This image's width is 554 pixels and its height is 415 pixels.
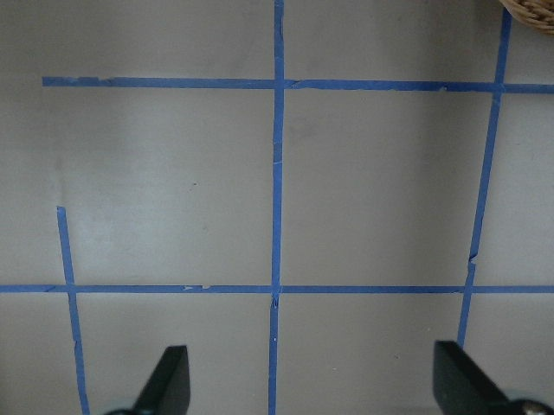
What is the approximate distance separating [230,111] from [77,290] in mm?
281

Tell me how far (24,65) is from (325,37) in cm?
31.3

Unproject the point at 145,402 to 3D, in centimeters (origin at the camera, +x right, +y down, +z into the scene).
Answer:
(-3.7, 5.4, 11.1)

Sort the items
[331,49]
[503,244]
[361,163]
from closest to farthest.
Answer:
1. [331,49]
2. [361,163]
3. [503,244]

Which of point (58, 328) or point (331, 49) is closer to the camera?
point (331, 49)

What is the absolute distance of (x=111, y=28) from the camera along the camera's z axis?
0.409 m

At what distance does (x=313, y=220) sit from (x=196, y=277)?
155 millimetres

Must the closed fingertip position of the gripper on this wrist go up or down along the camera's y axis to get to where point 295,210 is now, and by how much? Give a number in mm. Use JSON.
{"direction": "up", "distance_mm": 54}

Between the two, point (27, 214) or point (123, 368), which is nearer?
point (27, 214)

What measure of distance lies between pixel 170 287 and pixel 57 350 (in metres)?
0.169

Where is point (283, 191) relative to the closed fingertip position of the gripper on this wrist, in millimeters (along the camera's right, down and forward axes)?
(-6, -76, 297)

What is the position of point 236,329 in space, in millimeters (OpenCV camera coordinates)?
(-52, 152, 501)

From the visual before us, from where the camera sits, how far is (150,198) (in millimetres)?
455

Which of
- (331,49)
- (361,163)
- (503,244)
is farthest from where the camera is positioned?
(503,244)

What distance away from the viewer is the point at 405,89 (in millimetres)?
432

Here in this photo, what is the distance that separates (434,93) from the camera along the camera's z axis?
1.423ft

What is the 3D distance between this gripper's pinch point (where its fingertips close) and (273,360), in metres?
0.380

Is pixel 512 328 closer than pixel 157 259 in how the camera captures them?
No

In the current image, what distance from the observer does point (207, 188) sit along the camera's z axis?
45.4 centimetres

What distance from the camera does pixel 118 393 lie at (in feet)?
1.710

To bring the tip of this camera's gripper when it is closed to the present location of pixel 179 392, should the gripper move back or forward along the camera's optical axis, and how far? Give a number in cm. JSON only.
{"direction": "back", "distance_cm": 2.8}

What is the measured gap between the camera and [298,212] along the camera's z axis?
464mm

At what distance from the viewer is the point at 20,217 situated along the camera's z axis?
45.6 cm

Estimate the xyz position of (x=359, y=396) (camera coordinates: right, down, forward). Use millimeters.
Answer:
(107, 250, 531)

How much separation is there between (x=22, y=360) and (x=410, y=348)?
49.1cm

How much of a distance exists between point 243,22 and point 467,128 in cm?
26.7

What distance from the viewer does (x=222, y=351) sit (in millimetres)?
508
